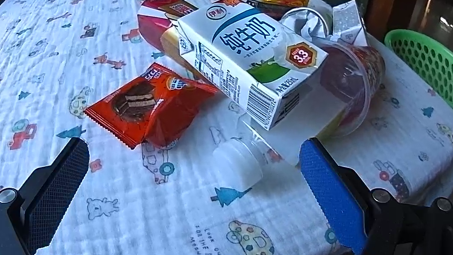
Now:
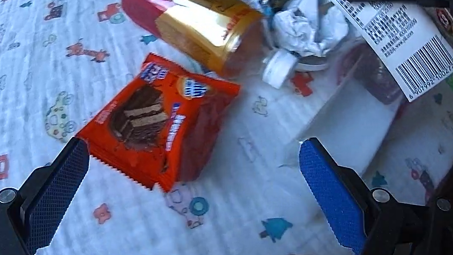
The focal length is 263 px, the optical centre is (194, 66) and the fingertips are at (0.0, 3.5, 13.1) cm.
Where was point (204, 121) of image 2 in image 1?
[179, 106]
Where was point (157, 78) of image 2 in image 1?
[153, 77]
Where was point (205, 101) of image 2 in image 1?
[182, 92]
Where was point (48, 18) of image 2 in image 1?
[83, 37]
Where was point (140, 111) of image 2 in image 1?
[136, 97]
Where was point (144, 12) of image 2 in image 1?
[153, 33]
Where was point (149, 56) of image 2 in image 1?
[153, 64]
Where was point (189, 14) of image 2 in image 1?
[181, 33]
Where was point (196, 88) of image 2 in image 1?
[179, 84]
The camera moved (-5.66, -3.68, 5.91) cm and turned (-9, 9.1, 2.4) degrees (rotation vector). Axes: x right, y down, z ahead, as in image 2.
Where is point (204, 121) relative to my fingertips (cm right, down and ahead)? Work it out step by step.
Same point in image 1: (179, 106)
Lens distortion: small
Corrected for the turn = (179, 106) rotated by (9, -9.1, -2.4) degrees = (138, 66)
Shift in x = 138 - 204 = -66 px
Pixels from centre = 138 - 194 = -56 px
Depth = (focal length * move right - pixels from centre * move ahead) / shift = (263 * (-5.66) - (-56) * 5.91) / (-66) = (-1488.58 - (-330.96)) / (-66) = -1157.62 / (-66) = 17.5 cm
Right of the camera = (x - centre x) * depth / focal length = (204 - 194) * 17.5 / 263 = 0.7 cm
Down from the camera = (y - centre y) * depth / focal length = (121 - 66) * 17.5 / 263 = 3.7 cm
From the fingertips = (right, down, depth) - fingertips = (0.7, 3.7, 17.5) - (0.0, 3.5, 13.1) = (0.7, 0.2, 4.4) cm
Between the fingers? no
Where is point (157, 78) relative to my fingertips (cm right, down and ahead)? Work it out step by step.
Same point in image 1: (153, 77)
Lens distortion: small
Corrected for the turn = (153, 77) rotated by (9, -9.1, -2.4) degrees = (108, 38)
Shift in x = 108 - 157 = -49 px
Pixels from centre = 108 - 194 = -86 px
Depth = (focal length * move right - pixels from centre * move ahead) / shift = (263 * (-5.66) - (-86) * 5.91) / (-49) = (-1488.58 - (-508.26)) / (-49) = -980.32 / (-49) = 20.0 cm
Right of the camera = (x - centre x) * depth / focal length = (157 - 194) * 20.0 / 263 = -2.8 cm
Down from the camera = (y - centre y) * depth / focal length = (78 - 66) * 20.0 / 263 = 0.9 cm
From the fingertips = (right, down, depth) - fingertips = (-2.8, 0.9, 20.0) - (0.0, 3.5, 13.1) = (-2.8, -2.6, 6.9) cm
Between the fingers? no
